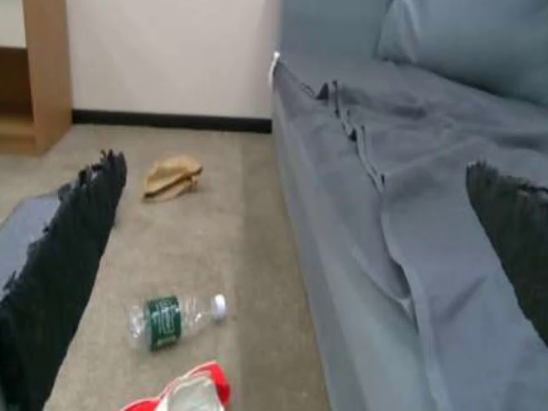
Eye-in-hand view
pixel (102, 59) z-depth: 161.3 centimeters
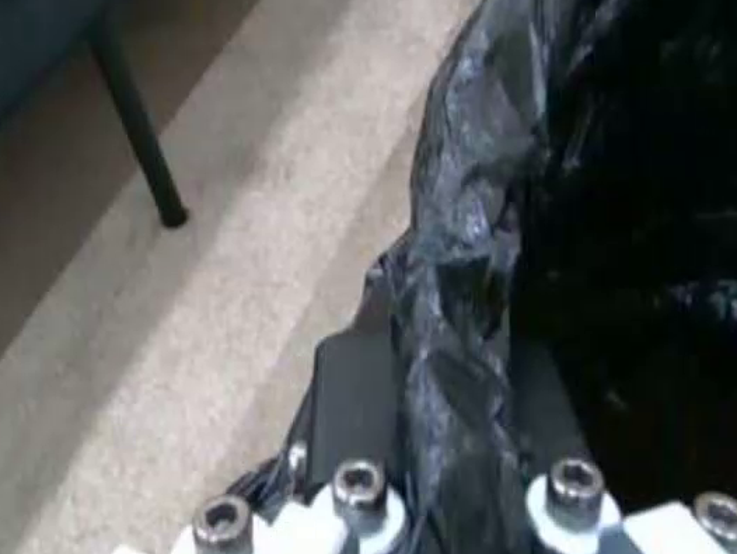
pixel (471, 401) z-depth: 10.0 centimeters
